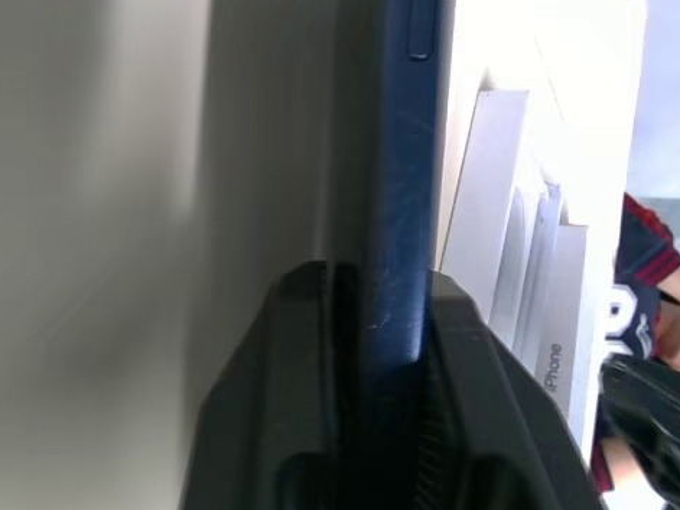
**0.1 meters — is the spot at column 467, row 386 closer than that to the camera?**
Yes

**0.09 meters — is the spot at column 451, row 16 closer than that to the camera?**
Yes

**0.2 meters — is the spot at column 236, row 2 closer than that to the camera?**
Yes

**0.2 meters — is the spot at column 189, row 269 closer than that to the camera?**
Yes

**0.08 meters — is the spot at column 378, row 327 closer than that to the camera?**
Yes

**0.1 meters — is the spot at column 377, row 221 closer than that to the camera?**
Yes

